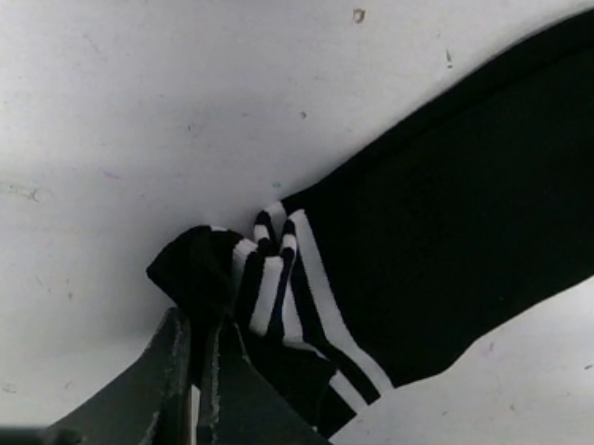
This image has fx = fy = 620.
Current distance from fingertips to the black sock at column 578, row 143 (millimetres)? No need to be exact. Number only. 105
